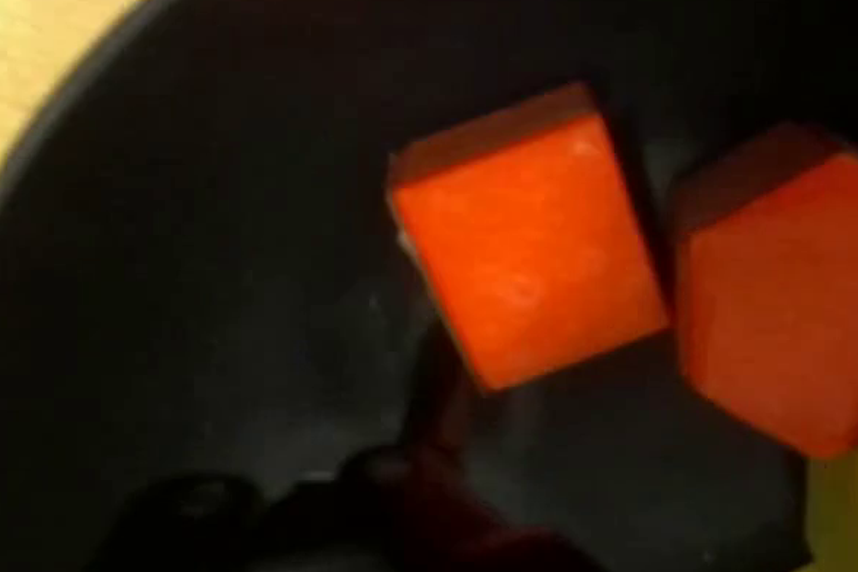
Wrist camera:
(1) To shift a digital zoom from framing the red block near (835, 299) to framing the orange block near (531, 241), which horizontal direction must the view pan in the image, left or right?
Solution: Left.
(2) Swinging the camera to the right, is the red block near (835, 299) lost from view later or earlier than the middle of the current shot?
Solution: Later.
